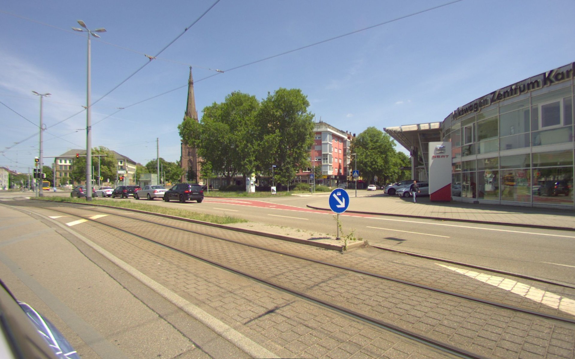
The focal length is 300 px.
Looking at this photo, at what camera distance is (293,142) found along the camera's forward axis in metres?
53.7

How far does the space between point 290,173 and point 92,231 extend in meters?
40.3

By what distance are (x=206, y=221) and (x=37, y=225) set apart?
21.3 feet

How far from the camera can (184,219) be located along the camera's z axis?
1199cm

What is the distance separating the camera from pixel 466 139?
22764 mm

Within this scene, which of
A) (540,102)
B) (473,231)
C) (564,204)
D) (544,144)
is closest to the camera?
(473,231)

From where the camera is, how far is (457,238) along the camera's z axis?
327 inches

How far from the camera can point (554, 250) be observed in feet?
22.1

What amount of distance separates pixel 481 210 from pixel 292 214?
32.9 ft

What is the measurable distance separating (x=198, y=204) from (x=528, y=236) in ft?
71.8

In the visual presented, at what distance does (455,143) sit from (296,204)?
47.4ft

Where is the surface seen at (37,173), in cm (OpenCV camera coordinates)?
(-2895, -58, 3522)

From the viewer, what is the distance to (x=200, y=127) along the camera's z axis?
65423 mm

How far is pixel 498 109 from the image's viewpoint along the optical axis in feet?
62.3

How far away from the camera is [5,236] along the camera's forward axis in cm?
908

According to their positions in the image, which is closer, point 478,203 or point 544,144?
point 544,144

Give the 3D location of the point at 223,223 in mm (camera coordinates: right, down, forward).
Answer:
(-2129, 1547, 10645)

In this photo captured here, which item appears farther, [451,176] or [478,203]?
[451,176]

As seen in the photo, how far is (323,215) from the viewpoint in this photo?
16.2m

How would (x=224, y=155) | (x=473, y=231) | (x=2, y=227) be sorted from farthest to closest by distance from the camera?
1. (x=224, y=155)
2. (x=2, y=227)
3. (x=473, y=231)

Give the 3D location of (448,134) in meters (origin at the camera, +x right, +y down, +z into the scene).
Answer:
(14.65, -3.82, 26.40)

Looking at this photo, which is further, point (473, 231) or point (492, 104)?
point (492, 104)

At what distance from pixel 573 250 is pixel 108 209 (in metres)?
21.0
